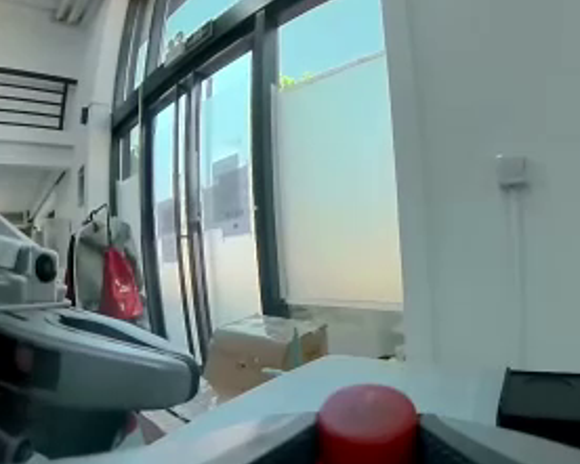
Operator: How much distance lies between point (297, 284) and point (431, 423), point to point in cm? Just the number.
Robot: 170
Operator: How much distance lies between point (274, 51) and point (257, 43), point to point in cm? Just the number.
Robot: 12
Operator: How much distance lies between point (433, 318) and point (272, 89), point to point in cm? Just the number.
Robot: 158
